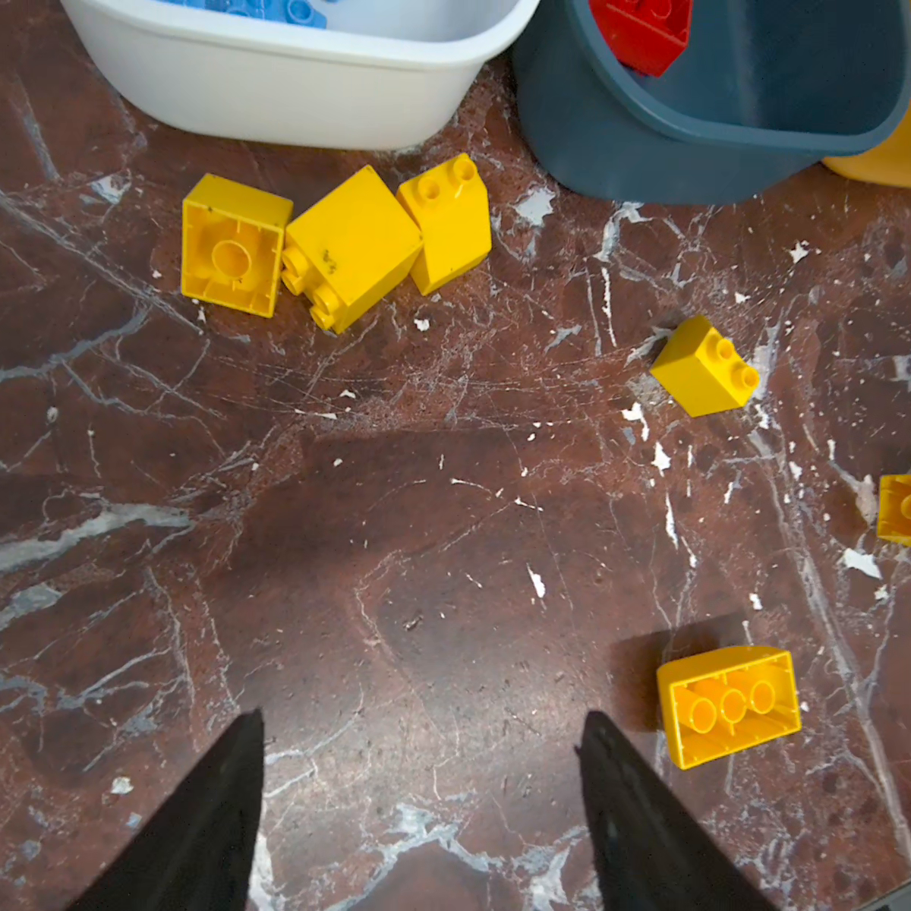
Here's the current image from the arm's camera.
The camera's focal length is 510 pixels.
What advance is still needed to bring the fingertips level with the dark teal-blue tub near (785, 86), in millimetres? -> Around 240mm
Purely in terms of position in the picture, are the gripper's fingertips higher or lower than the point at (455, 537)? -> Lower
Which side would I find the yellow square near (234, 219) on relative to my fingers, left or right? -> Left
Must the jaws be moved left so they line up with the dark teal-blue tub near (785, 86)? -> No
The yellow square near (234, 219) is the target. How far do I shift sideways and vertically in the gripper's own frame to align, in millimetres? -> 60mm to the left, then 77mm up
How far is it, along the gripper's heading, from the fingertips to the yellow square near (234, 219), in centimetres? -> Around 12cm
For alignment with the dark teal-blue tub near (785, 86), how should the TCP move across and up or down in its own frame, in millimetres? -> 182mm to the right, then 126mm up
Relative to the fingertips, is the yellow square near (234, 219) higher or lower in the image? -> Higher
